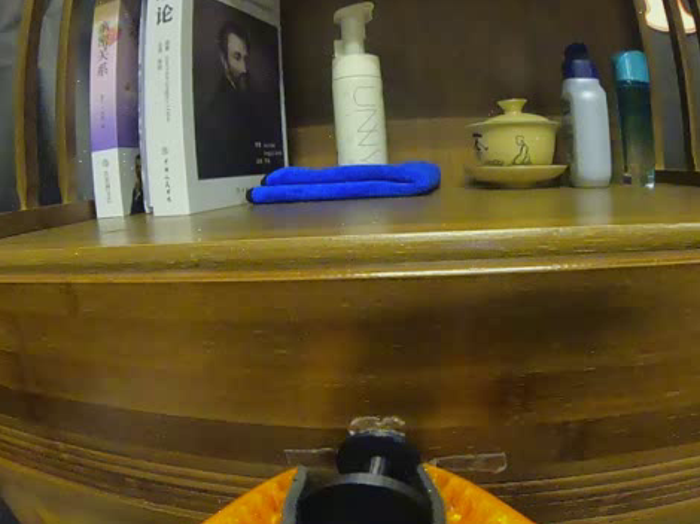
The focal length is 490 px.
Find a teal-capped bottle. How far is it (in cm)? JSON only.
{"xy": [633, 113], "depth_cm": 37.9}
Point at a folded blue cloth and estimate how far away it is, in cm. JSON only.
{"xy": [346, 182], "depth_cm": 37.6}
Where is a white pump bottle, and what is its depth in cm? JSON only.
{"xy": [358, 91], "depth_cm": 40.5}
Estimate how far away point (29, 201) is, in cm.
31.4
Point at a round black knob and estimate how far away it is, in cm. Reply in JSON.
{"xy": [364, 508], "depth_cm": 12.5}
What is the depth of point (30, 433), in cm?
20.3
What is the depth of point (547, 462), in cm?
16.1
